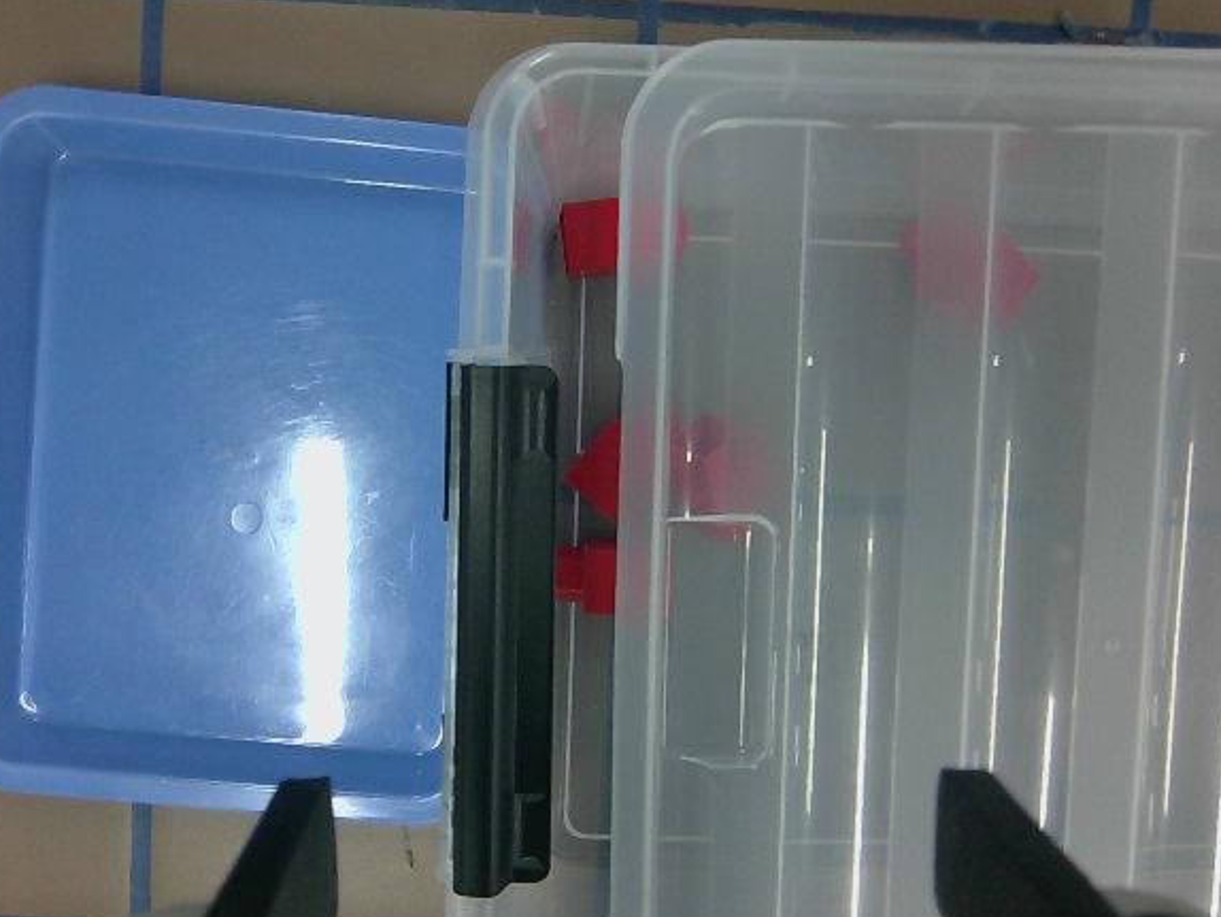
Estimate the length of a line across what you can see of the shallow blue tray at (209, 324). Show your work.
Physical size: about 33.3 cm
Opposite edges: (187, 803), (221, 104)
Size in the image = sqrt((221 - 187)^2 + (803 - 104)^2) = 700 px
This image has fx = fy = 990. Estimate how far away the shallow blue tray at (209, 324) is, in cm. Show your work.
Depth = focal length * physical size / size in the image = 990 * 33.3 / 700 = 47.1 cm
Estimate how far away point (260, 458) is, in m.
0.489
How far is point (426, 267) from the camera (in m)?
0.485
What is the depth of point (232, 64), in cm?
47.8
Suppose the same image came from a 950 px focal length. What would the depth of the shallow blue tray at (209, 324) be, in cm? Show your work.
Depth = focal length * physical size / size in the image = 950 * 33.3 / 700 = 45.2 cm
